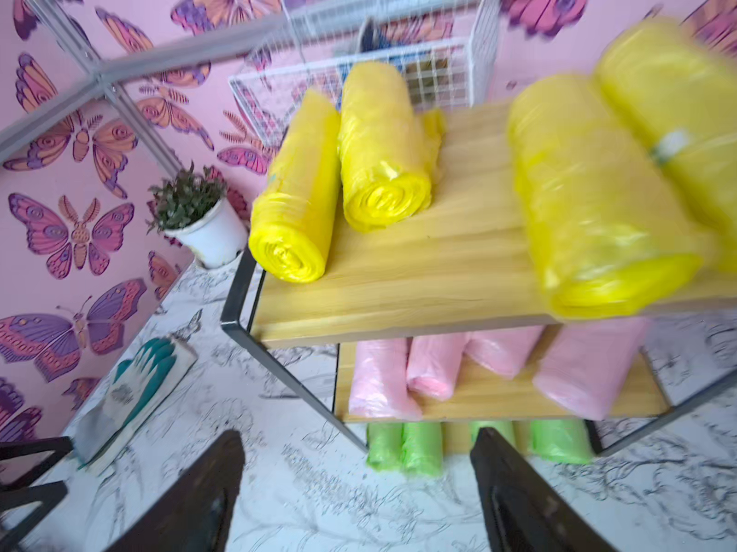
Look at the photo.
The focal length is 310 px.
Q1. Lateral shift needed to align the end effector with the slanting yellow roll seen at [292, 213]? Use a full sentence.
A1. The TCP must translate sideways to align with the slanting yellow roll seen at [292, 213], by 4 cm to the left.

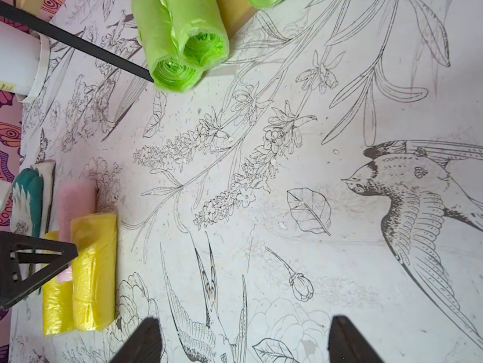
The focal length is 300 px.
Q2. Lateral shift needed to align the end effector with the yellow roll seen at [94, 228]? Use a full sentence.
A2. The TCP must translate sideways to align with the yellow roll seen at [94, 228], by 20 cm to the left.

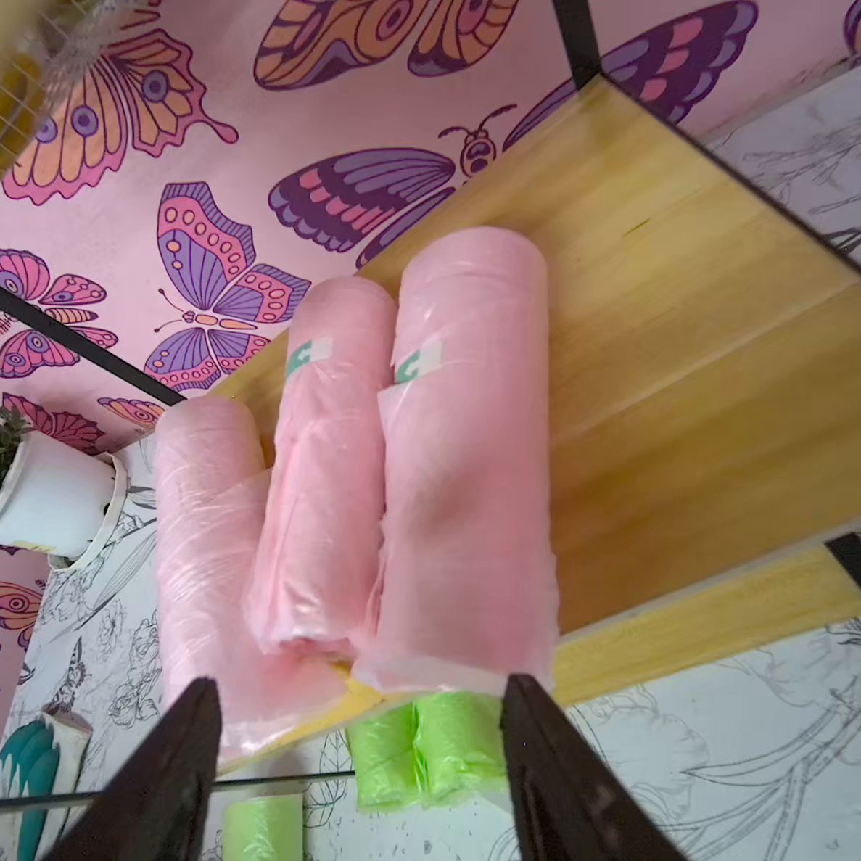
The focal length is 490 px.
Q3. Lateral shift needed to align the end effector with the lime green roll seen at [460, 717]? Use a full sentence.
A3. The TCP must translate sideways to align with the lime green roll seen at [460, 717], by 5 cm to the right.

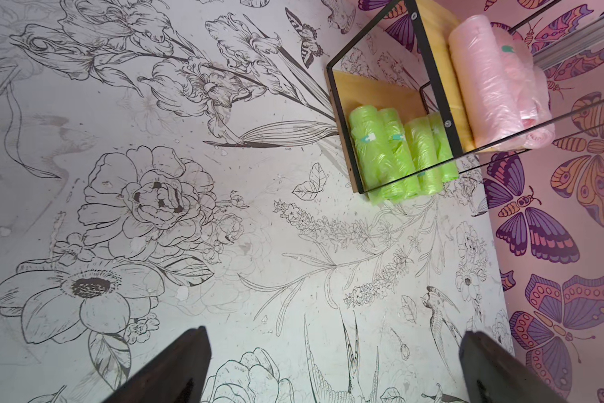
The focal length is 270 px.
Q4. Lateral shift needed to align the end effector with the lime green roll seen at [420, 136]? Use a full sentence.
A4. The TCP must translate sideways to align with the lime green roll seen at [420, 136], by 15 cm to the right.

